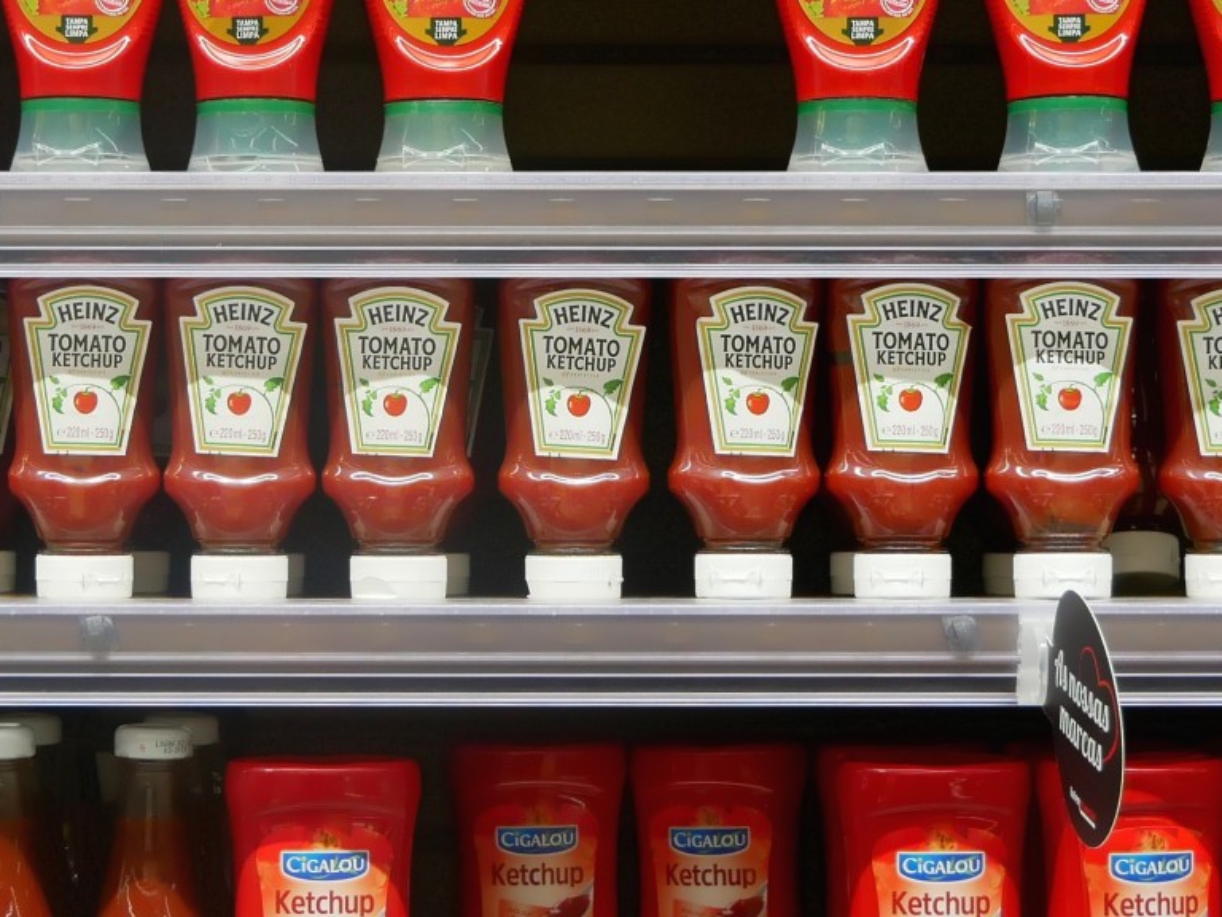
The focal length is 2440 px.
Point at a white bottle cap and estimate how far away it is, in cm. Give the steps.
Pixel: (743, 575)
Opposite edges: (697, 575), (791, 575)
Size in pixels = 791 − 697 = 94 px
Actual size ≈ 4.3 cm
Depth = focal length × actual size ÷ size in pixels = 2440 × 4.3 ÷ 94 = 111.6 cm
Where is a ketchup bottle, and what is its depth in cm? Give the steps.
Pixel: (575, 424)
Opposite edges: (572, 280), (575, 597)
Size in pixels = √((575 − 572)² + (597 − 280)²) = 317 px
Actual size ≈ 14.6 cm
Depth = focal length × actual size ÷ size in pixels = 2440 × 14.6 ÷ 317 = 112.4 cm
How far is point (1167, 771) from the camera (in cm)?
109.6
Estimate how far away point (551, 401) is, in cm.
112.3
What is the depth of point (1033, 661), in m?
1.051
